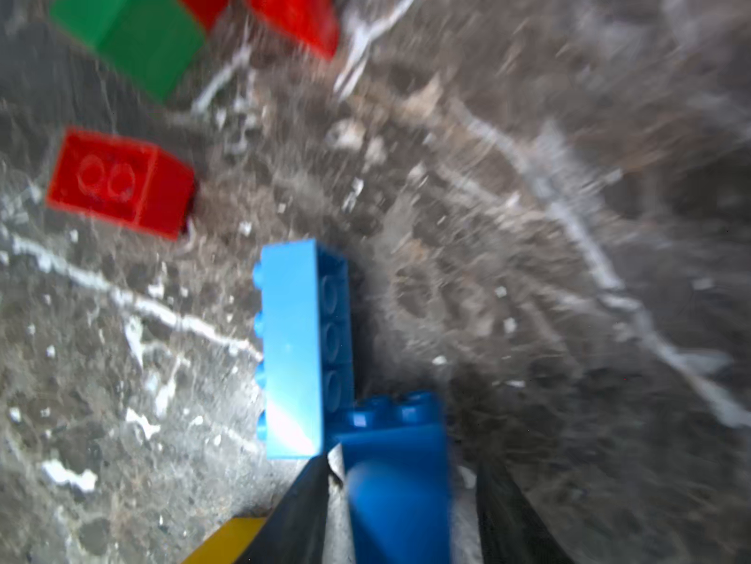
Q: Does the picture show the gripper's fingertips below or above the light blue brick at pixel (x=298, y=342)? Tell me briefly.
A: In the picture, the gripper's fingertips are below the light blue brick at pixel (x=298, y=342).
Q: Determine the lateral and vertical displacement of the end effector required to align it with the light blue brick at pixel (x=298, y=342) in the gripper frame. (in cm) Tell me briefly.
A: It's 3.2 cm left and 2.9 cm up.
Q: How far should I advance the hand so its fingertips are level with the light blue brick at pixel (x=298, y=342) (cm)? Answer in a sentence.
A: Measured along the approach axis, the fingertips are short of the light blue brick at pixel (x=298, y=342) by 2.0 cm.
